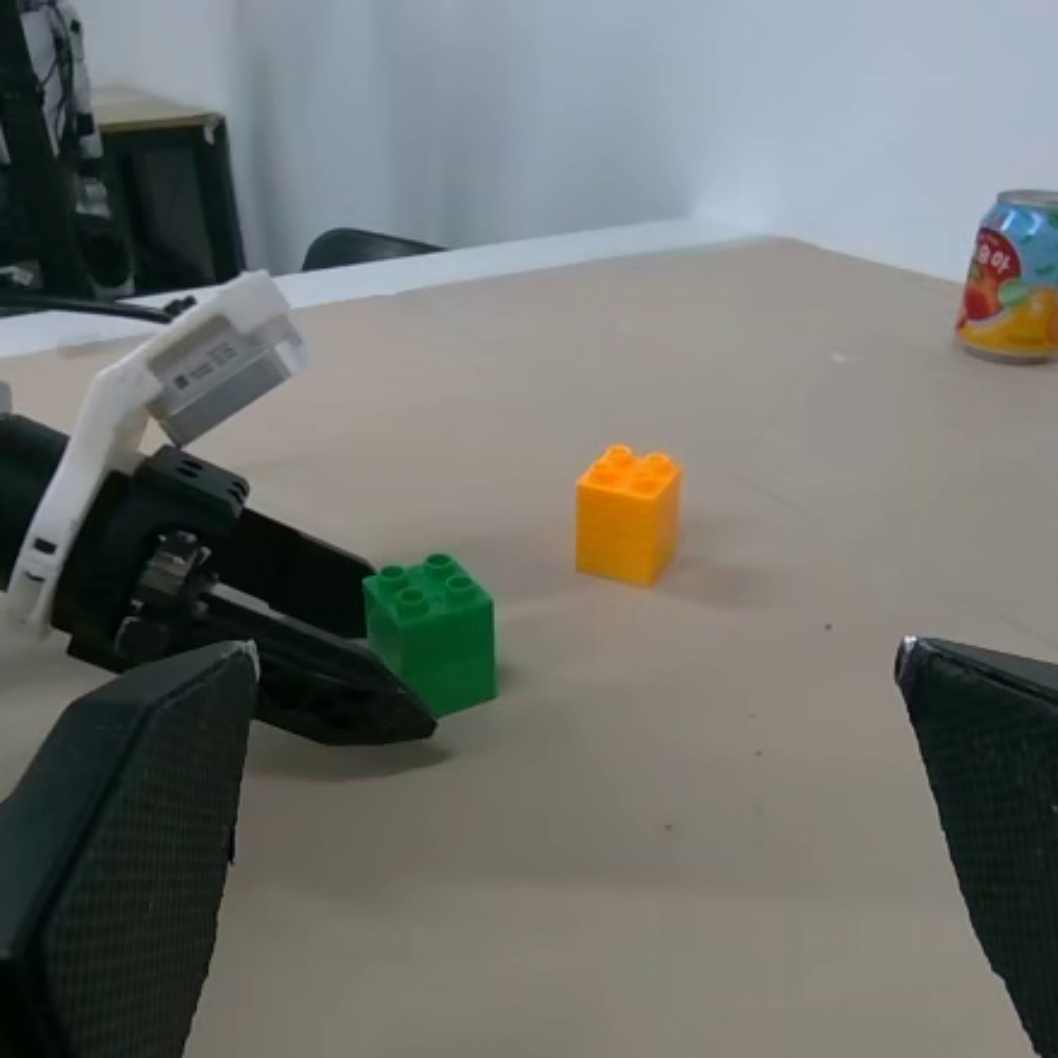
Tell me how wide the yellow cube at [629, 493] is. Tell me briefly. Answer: 0.037 metres
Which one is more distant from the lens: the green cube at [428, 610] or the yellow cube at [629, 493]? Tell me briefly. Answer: the yellow cube
